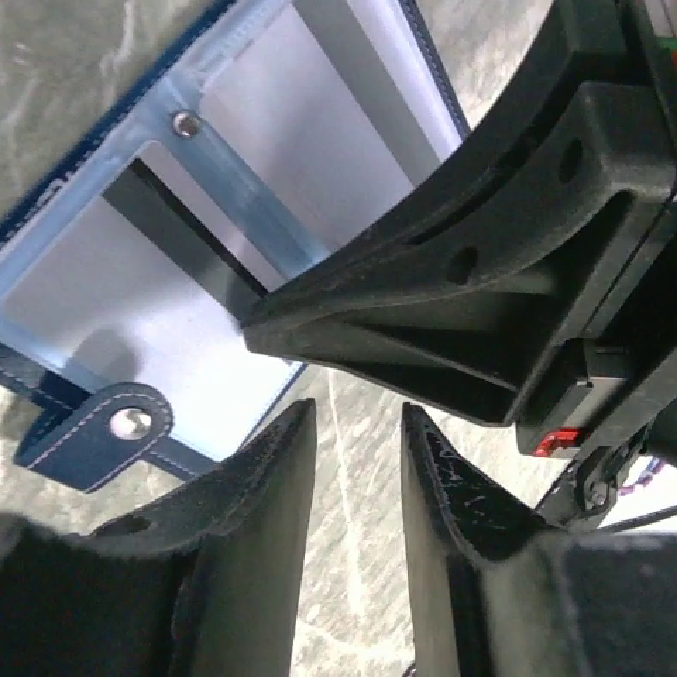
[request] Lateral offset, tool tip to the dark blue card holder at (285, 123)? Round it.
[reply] 2 centimeters left
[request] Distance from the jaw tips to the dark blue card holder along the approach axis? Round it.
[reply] approximately 7 centimeters
